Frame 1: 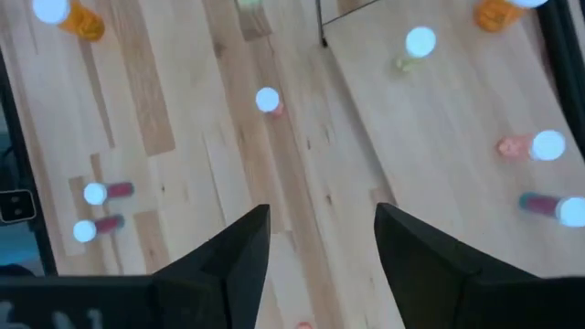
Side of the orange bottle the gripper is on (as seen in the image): right
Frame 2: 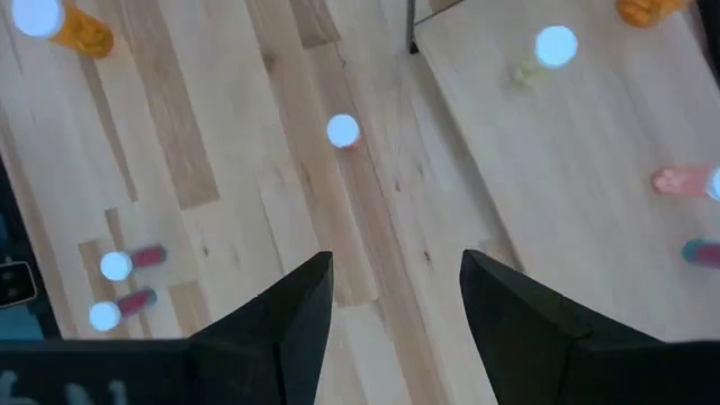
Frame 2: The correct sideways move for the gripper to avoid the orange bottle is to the right.
